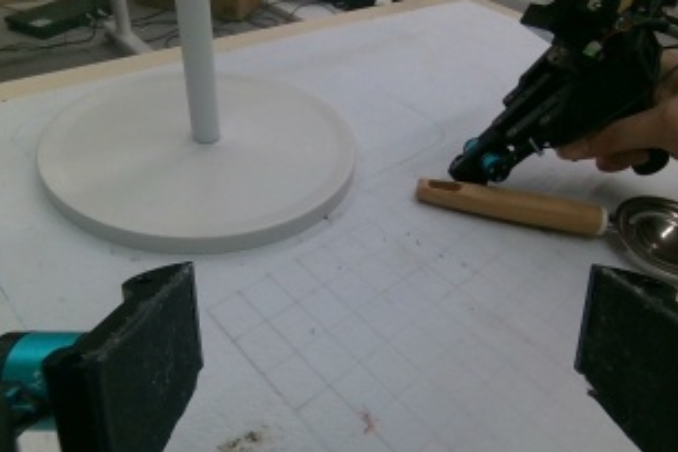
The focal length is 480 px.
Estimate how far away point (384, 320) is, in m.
0.250
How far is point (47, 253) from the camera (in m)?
0.256
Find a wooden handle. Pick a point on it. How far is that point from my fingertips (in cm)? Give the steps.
Where the fingertips would meet: pixel (382, 297), depth ~ 11.4 cm
Wooden handle: pixel (574, 216), depth ~ 30.7 cm
Ahead = object depth - fingertip depth = 30.7 - 11.4 = 19.3 cm
Right of the fingertips ~ 14.0 cm
Down from the fingertips ~ -3.9 cm
Straight-line distance = sqrt(ahead**2 + right**2 + down**2) = sqrt(19.3**2 + 14.0**2 + (-3.9)**2) = 24.2 cm
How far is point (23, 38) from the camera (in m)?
1.789
